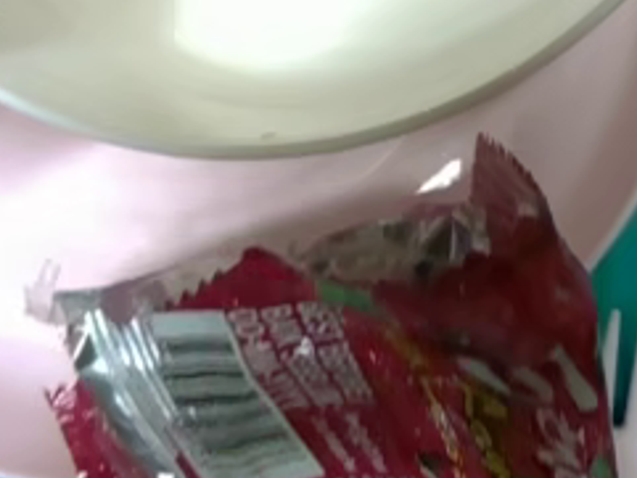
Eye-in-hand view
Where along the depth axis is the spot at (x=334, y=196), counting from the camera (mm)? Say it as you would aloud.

One hundred forty-six millimetres.

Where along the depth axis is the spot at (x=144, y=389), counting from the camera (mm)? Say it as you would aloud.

One hundred twenty millimetres.

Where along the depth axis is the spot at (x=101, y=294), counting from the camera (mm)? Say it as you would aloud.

One hundred seventeen millimetres.

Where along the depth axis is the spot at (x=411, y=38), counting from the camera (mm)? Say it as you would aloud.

One hundred forty millimetres.

